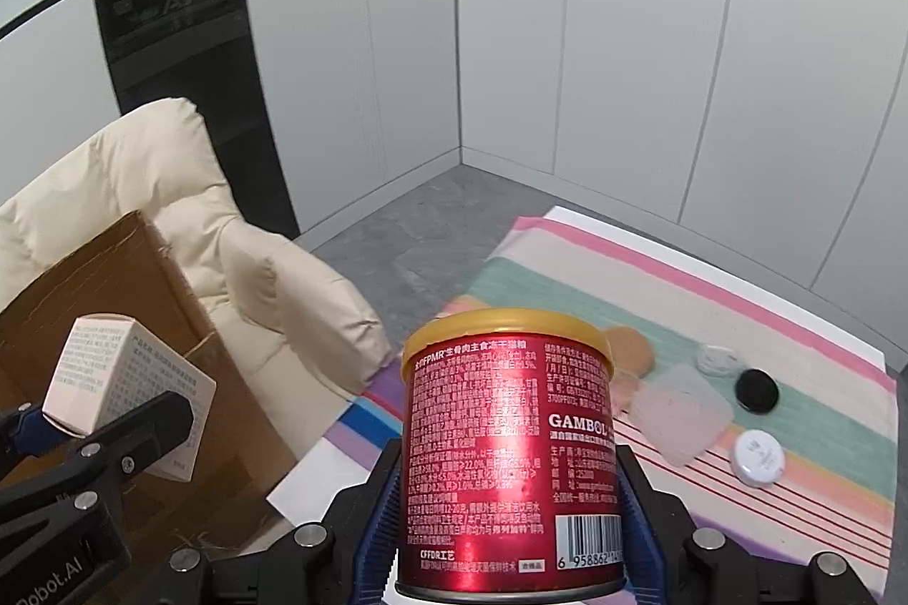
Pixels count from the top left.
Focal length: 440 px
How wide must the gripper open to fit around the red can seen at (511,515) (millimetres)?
47
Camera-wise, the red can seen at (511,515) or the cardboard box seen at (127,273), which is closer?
red can
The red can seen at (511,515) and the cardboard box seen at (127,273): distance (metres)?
0.543
